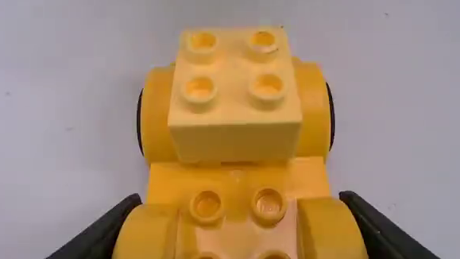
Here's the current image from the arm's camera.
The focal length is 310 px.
[INFO] up/down move to align with the paler yellow four-stud brick (tool frame): up by 4 cm
